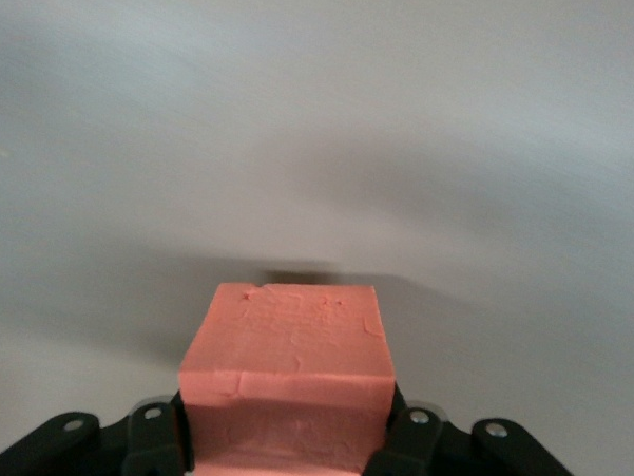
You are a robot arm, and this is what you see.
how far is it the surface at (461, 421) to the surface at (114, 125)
8.7 inches
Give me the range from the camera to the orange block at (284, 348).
4.8 inches
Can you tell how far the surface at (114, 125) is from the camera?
6.9 inches
